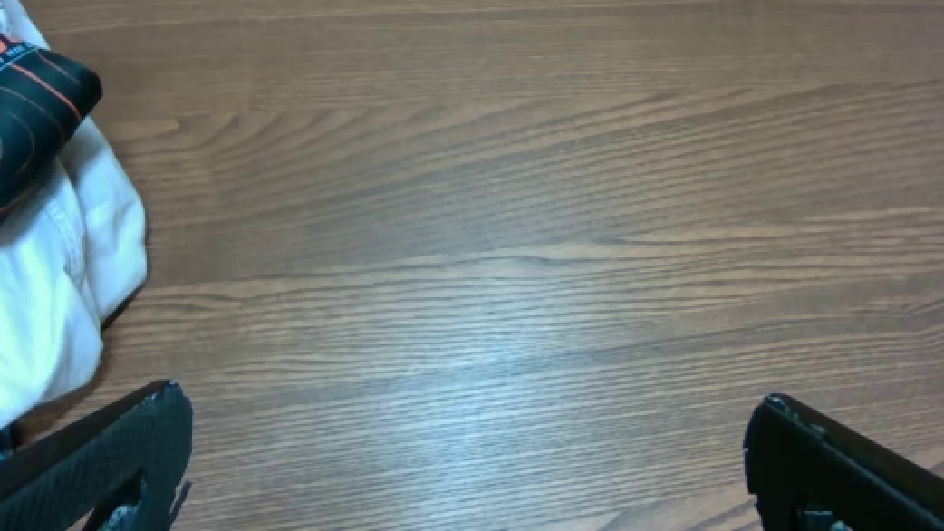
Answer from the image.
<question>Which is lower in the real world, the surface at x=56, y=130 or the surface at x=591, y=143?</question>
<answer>surface at x=591, y=143</answer>
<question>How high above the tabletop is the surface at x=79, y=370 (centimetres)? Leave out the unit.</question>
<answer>3.7</answer>
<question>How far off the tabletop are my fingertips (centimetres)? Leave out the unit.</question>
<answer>25.3</answer>
